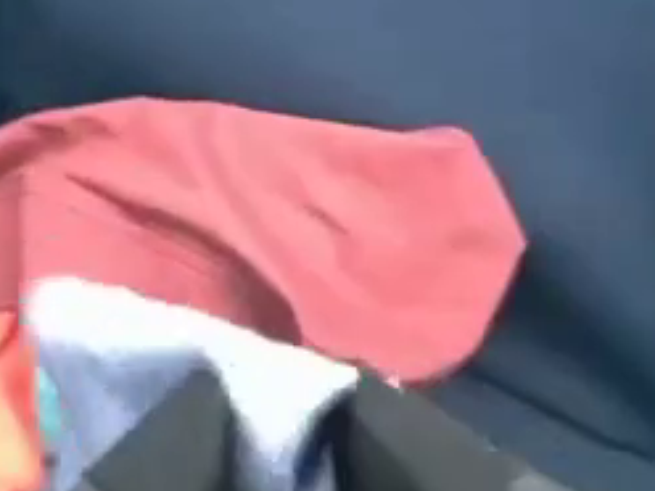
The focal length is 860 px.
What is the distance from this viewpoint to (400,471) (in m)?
0.077

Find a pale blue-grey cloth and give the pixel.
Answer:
(165, 370)

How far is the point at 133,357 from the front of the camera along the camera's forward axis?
0.108 meters

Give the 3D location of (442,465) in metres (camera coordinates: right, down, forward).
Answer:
(0.010, 0.019, 0.078)

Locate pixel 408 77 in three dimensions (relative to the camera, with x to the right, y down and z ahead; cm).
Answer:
(2.5, -5.5, 28.8)

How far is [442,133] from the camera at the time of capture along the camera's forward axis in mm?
298

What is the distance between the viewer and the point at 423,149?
29.6 centimetres

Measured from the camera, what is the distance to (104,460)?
0.074 m

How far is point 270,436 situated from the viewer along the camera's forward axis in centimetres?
9.0

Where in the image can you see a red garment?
(215, 212)

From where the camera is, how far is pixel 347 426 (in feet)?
0.298

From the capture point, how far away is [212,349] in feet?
0.336
